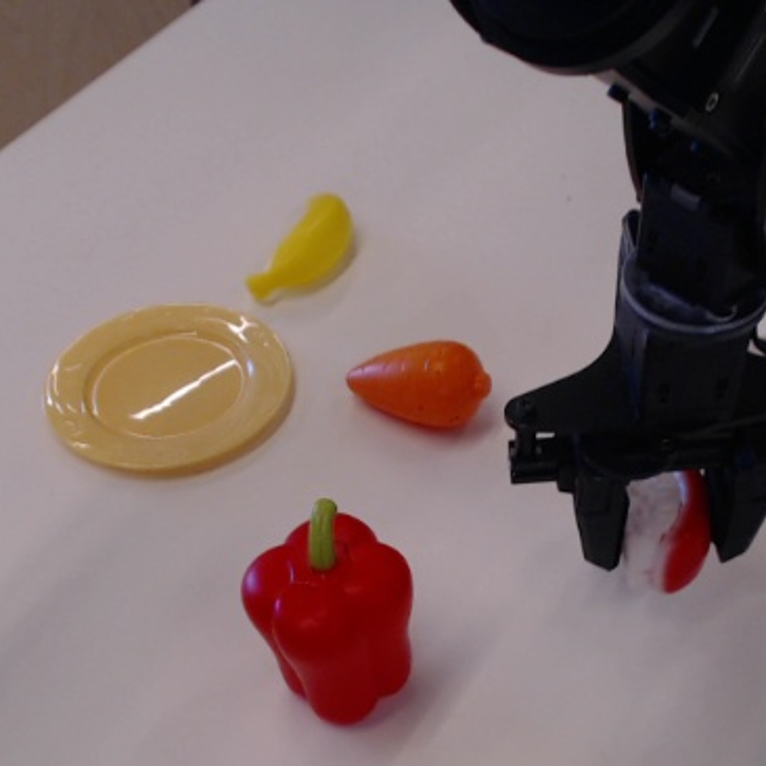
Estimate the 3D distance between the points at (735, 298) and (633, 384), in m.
0.051
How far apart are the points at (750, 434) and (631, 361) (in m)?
0.046
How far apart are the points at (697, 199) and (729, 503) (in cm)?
12.4
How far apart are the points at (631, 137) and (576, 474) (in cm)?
10.6
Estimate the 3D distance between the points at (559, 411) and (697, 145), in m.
0.087
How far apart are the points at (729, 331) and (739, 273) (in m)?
0.016
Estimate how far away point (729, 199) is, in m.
0.307
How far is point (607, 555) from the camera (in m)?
0.410
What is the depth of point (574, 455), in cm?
38.1
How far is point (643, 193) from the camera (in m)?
0.332
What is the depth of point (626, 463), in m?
0.388
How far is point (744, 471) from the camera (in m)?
0.382
